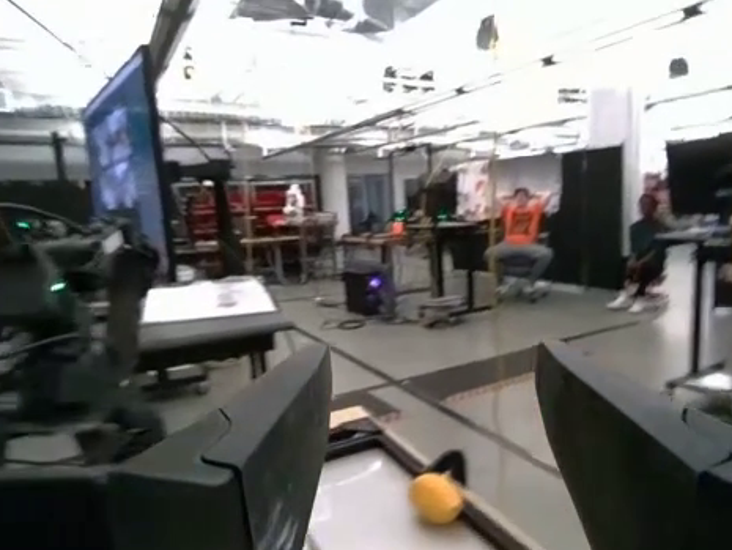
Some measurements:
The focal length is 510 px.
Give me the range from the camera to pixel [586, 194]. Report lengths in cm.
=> About 508.1 cm
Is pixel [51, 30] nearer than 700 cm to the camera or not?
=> Yes
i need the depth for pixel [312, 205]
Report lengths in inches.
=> About 227.7 in
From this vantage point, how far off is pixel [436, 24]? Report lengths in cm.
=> About 454.2 cm
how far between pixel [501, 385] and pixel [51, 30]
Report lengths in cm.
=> About 434.7 cm
